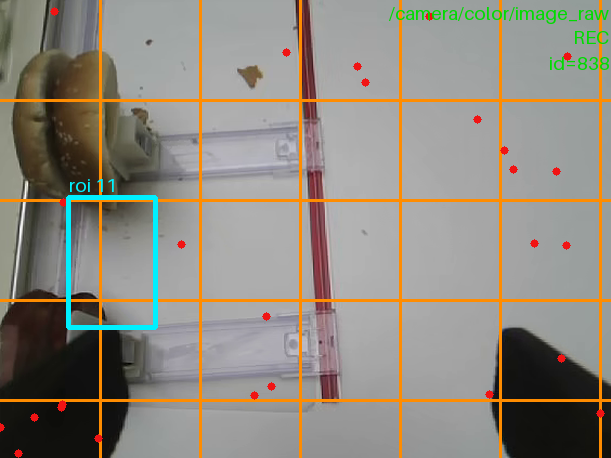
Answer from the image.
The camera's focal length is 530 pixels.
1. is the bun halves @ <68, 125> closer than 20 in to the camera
Yes
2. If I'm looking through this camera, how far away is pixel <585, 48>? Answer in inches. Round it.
15 in
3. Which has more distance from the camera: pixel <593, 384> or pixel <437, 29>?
Pixel <437, 29>
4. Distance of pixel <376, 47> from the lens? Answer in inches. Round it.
15 in
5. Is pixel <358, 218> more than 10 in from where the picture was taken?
Yes
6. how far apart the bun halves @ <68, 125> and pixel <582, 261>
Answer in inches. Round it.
12 in
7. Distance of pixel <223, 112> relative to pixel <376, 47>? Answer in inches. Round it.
5 in
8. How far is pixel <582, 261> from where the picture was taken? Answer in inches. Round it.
13 in
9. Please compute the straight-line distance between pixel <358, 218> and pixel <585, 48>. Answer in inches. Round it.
8 in
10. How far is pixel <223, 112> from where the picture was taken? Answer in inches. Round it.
15 in
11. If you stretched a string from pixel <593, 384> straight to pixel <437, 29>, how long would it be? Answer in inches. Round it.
14 in
